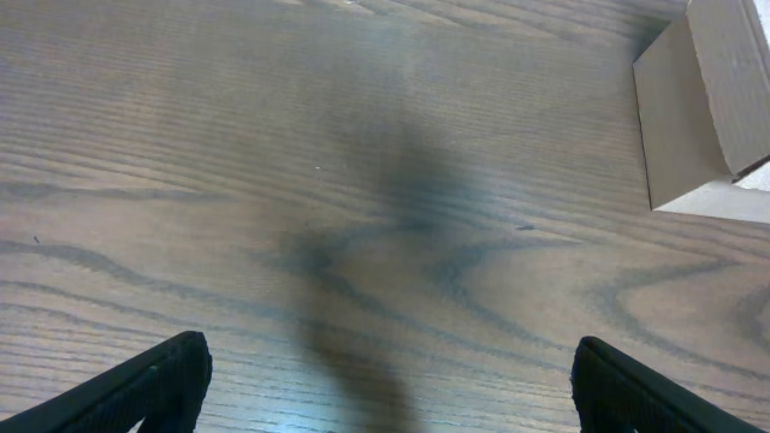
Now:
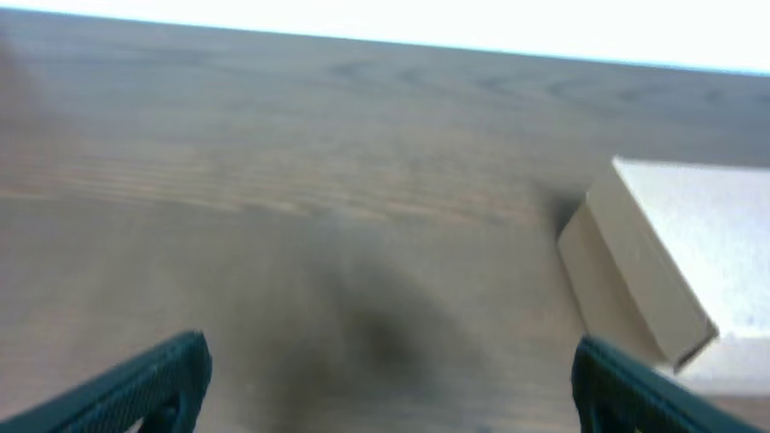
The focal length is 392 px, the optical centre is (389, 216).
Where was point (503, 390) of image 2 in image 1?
[550, 195]
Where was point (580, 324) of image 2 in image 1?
[639, 147]
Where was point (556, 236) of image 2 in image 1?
[634, 58]
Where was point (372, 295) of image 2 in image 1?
[433, 100]
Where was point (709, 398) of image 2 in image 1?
[749, 224]
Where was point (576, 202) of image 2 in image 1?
[666, 22]
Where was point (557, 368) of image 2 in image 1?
[606, 183]
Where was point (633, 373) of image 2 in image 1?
on the gripper
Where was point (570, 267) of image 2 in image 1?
[643, 91]
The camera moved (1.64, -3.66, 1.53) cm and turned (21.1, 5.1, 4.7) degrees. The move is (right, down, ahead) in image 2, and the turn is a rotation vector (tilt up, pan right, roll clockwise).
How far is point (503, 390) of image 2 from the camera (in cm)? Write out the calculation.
In image 1: (550, 195)
Lens distortion: small
With the camera's turn undone = (550, 195) rotated by (-21.1, -5.1, -4.7) degrees = (520, 330)
Parallax in y = 330 - 390 = -60 px
Pixels from centre = 330 - 216 = 114 px
Depth = (focal length · move down - pixels from centre · move ahead) / parallax = (392 · (-3.66) - 114 · 1.53) / (-60) = (-1434.72 - 174.42) / (-60) = -1609.14 / (-60) = 26.8 cm
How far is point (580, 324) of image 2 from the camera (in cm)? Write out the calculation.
In image 1: (639, 147)
Lens distortion: small
With the camera's turn undone = (639, 147) rotated by (-21.1, -5.1, -4.7) degrees = (591, 275)
Parallax in y = 275 - 324 = -49 px
Pixels from centre = 275 - 216 = 59 px
Depth = (focal length · move down - pixels from centre · move ahead) / parallax = (392 · (-3.66) - 59 · 1.53) / (-49) = (-1434.72 - 90.27) / (-49) = -1524.99 / (-49) = 31.1 cm
